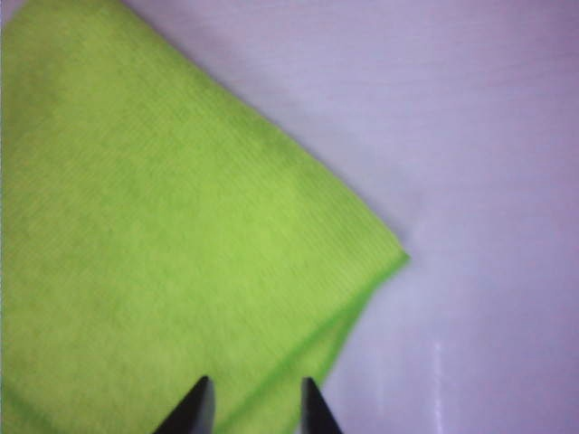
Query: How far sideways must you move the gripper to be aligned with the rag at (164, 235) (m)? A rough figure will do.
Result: left by 0.04 metres
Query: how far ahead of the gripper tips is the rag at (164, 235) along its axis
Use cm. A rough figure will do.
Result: about 7 centimetres
